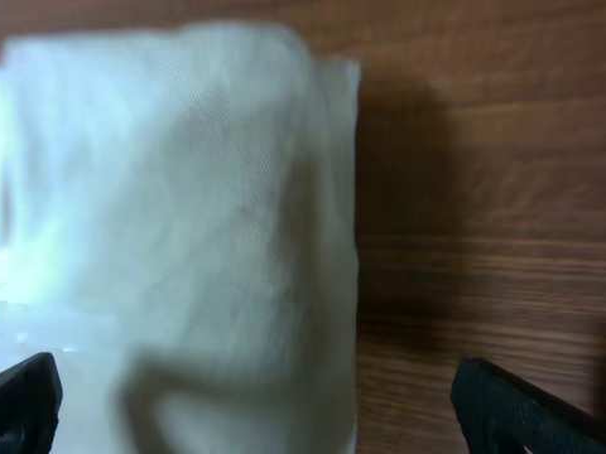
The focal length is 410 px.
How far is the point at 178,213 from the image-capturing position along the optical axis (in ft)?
0.382

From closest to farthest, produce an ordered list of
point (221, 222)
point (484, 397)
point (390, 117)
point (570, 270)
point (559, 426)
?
point (559, 426) → point (484, 397) → point (221, 222) → point (570, 270) → point (390, 117)

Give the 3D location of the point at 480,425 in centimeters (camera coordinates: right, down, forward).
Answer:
(3.7, 4.2, 8.9)

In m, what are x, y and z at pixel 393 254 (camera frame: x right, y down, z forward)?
(0.032, 0.010, 0.151)

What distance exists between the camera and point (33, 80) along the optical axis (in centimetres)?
12.8

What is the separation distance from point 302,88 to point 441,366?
10.2 centimetres

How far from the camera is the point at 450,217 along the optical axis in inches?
5.81

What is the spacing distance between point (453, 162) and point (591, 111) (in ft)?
0.143

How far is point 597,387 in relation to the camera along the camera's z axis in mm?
131

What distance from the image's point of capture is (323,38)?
168 millimetres

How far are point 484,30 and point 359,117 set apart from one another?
5.2 centimetres

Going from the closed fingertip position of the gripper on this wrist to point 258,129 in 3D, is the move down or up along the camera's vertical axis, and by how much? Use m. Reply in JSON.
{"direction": "up", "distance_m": 0.061}

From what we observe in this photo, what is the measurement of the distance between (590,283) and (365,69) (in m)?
0.106

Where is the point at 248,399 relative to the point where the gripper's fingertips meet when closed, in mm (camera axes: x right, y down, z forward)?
(-7, 14, 20)

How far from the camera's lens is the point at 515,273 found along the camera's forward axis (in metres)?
0.140

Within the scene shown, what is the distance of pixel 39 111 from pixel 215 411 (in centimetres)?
11.1

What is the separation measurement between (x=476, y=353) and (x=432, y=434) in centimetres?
3.1

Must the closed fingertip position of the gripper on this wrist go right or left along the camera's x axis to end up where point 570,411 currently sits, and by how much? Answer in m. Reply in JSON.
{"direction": "right", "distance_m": 0.053}

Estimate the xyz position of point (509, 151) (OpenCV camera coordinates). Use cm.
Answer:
(7.0, -2.6, 14.5)

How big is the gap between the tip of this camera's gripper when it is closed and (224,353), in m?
0.024

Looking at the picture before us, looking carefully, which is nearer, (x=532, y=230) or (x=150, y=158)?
(x=150, y=158)

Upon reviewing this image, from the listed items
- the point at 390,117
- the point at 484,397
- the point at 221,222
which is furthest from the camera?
the point at 390,117

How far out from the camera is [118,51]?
0.120 m

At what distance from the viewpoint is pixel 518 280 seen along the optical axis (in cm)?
14.0

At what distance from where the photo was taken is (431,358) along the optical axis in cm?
14.4

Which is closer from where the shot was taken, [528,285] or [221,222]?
[221,222]

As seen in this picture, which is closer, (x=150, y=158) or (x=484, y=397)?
(x=484, y=397)
